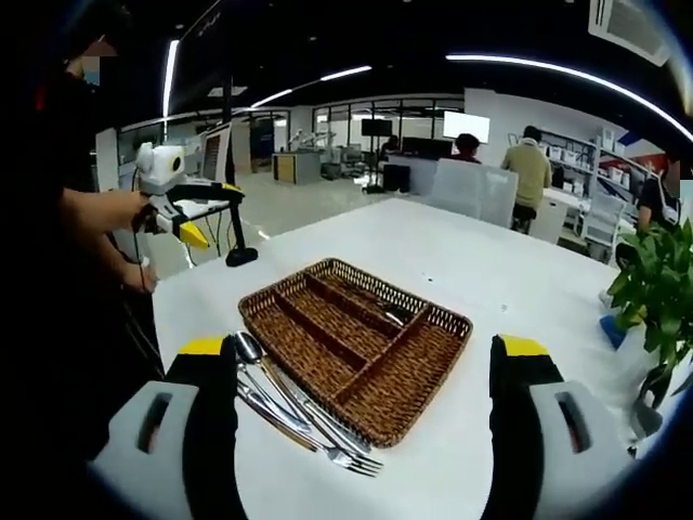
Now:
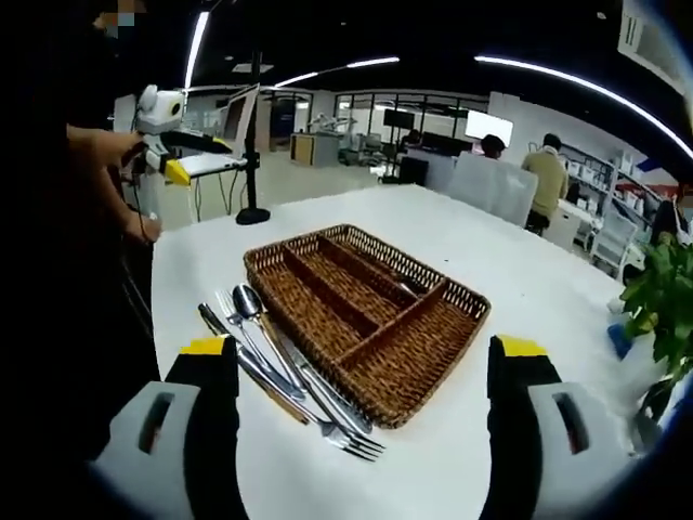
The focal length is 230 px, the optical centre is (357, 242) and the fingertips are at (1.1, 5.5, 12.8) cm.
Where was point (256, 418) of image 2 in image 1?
[269, 447]
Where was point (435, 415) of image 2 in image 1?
[427, 431]
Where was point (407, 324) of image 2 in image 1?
[395, 352]
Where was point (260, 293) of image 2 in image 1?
[258, 338]
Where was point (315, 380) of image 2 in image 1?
[317, 413]
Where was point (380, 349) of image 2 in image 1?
[371, 379]
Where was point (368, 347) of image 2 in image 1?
[359, 379]
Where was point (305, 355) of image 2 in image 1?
[306, 392]
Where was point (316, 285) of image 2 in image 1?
[308, 325]
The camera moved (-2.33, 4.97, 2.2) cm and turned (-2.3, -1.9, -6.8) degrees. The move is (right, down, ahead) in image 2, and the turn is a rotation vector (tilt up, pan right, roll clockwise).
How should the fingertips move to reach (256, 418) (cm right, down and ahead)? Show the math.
In image 1: (269, 447)
Lens distortion: too large to triangulate
Depth by eye: about 17.5 cm
Right of the camera: about -11.0 cm
Down from the camera: about 19.0 cm
From the fingertips = (right, down, depth) - fingertips = (-11.0, 19.0, 17.5) - (1.1, 5.5, 12.8) = (-12.1, 13.5, 4.7) cm
Between the fingers? no
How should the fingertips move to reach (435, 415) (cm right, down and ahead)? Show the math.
In image 1: (427, 431)
Lens distortion: too large to triangulate
Depth by eye: about 20.3 cm
Right of the camera: about 9.2 cm
Down from the camera: about 20.5 cm
From the fingertips = (right, down, depth) - fingertips = (9.2, 20.5, 20.3) - (1.1, 5.5, 12.8) = (8.1, 15.0, 7.5) cm
Between the fingers? no
